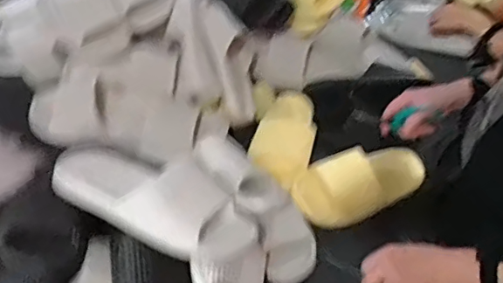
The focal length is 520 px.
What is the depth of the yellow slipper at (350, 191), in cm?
89.6
